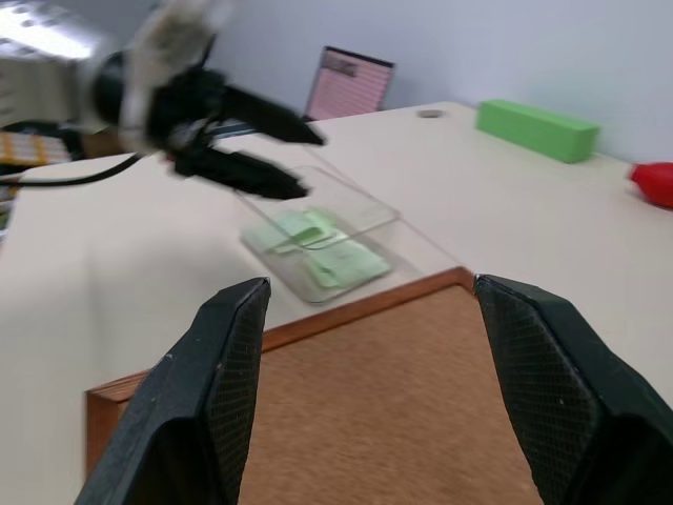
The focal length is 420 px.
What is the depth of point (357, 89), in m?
1.026
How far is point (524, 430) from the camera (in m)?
0.077
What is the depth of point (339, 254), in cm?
36.9
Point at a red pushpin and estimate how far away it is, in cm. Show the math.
Position in the image: (653, 178)
Edge pixels: (651, 164), (651, 201)
Apparent span = 201 − 164 = 37 px
True span ≈ 4.3 cm
Depth = focal length × true span ÷ apparent span = 420 × 4.3 ÷ 37 = 48.8 cm
